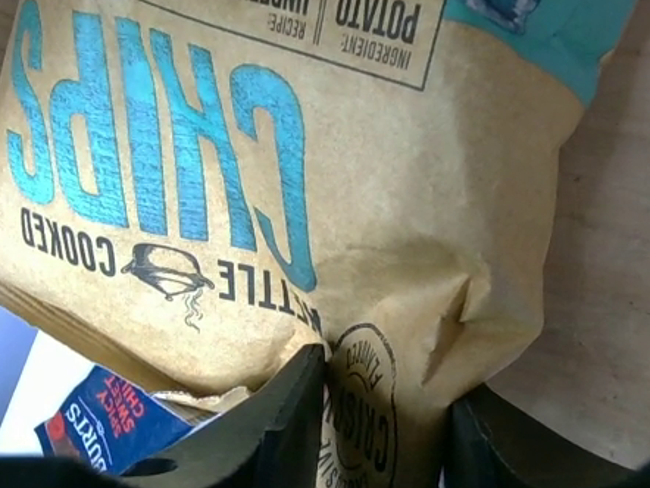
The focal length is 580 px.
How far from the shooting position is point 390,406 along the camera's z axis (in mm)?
110

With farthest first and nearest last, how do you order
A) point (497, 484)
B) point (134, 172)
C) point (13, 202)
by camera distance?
1. point (13, 202)
2. point (134, 172)
3. point (497, 484)

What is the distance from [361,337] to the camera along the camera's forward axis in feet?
0.381

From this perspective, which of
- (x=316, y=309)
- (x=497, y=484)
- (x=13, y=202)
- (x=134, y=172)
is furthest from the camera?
(x=13, y=202)

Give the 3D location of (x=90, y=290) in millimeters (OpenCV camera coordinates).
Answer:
(-69, 14, 176)

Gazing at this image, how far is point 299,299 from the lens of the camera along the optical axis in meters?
0.132

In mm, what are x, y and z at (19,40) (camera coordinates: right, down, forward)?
(-89, -60, 182)

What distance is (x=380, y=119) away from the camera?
11.1cm

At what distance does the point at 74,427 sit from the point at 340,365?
20.97 inches

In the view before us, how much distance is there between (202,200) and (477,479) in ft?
0.312

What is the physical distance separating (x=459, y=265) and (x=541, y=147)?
2.8cm

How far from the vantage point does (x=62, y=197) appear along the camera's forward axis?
0.174m

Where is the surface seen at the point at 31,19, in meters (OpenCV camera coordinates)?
(-0.083, -0.064, 0.176)

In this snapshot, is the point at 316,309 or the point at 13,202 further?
the point at 13,202

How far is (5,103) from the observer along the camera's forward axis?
18.9 centimetres

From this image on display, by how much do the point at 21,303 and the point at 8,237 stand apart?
23mm

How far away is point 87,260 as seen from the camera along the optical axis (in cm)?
17.4

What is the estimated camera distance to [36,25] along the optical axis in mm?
175

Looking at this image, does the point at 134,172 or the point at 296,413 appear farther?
the point at 134,172

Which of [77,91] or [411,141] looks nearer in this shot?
[411,141]

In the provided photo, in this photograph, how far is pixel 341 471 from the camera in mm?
124

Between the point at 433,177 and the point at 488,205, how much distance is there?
0.038 feet

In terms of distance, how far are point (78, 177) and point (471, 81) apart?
0.116 metres
